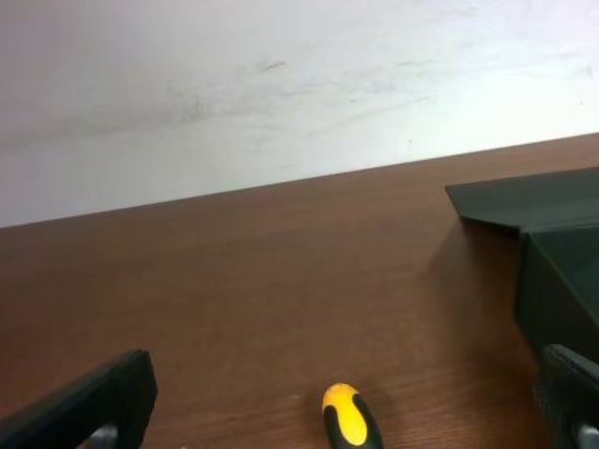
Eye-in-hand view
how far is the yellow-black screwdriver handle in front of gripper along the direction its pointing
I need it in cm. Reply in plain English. 8.8 cm in the pointing direction.
